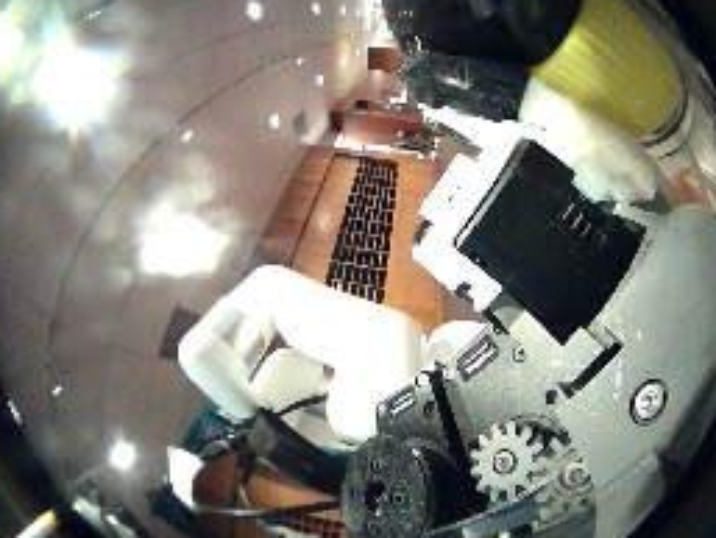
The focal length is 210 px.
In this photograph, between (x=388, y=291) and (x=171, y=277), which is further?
(x=388, y=291)

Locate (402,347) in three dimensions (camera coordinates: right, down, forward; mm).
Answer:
(42, 76, 198)

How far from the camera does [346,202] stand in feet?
12.029

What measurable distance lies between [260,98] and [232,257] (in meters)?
2.296

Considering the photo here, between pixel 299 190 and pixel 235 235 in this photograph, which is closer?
pixel 235 235

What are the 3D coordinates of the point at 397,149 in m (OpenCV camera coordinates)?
(0.890, -2.739, 4.390)

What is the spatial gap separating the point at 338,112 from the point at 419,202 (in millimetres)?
3319

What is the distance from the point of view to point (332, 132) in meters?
4.708

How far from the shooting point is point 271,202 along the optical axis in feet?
11.195

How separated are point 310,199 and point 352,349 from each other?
3789mm

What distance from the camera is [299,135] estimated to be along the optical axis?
352.1 centimetres

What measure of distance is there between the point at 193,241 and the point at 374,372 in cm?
271.5

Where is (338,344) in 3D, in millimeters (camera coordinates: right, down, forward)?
(-20, 77, 212)

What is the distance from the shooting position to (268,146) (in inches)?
111.39

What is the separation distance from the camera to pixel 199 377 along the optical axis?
18.2cm

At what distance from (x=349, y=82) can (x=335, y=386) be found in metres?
6.380

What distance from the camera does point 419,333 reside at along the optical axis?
23.8 cm

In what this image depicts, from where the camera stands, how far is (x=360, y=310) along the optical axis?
0.765 ft

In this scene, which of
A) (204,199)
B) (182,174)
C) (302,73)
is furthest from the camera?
(302,73)

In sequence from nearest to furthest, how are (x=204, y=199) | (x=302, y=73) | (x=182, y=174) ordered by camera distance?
1. (x=182, y=174)
2. (x=204, y=199)
3. (x=302, y=73)

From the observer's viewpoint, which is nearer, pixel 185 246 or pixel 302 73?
pixel 185 246

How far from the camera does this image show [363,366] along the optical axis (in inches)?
7.07

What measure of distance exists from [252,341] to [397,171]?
14.684ft
